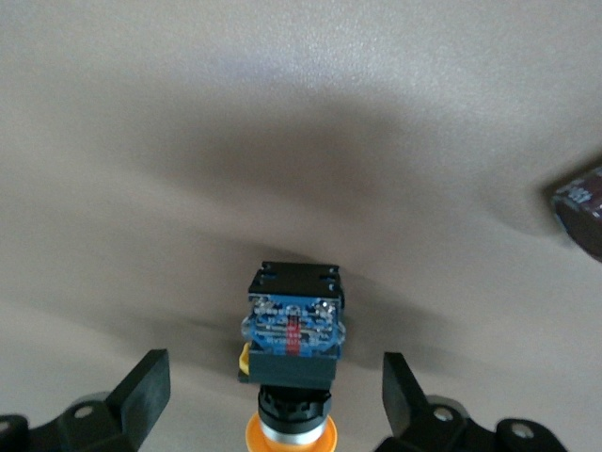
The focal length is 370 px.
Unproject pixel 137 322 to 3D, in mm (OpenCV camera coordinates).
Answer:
(-75, 43, 165)

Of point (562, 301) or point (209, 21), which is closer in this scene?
point (209, 21)

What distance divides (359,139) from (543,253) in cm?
8.4

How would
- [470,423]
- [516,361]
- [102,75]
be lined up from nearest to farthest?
[470,423], [102,75], [516,361]

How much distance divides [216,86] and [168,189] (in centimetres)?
4.4

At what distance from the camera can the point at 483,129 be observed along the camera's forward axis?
127mm

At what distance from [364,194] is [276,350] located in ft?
0.217

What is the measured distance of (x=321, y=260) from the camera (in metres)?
0.148

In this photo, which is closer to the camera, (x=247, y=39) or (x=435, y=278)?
(x=247, y=39)

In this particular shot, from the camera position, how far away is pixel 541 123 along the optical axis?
0.410 ft

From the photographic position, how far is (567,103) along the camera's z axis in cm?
12.2

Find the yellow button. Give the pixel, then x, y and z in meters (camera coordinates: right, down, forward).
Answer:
(293, 376), at (-0.004, 0.055, 0.134)

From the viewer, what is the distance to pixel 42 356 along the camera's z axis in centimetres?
17.5

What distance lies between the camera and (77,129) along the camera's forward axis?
139mm

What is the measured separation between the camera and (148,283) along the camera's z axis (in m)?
0.158

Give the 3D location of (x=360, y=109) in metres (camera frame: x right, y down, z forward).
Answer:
(0.020, -0.042, 0.128)

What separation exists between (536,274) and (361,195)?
0.076 meters

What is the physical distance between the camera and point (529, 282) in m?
0.144
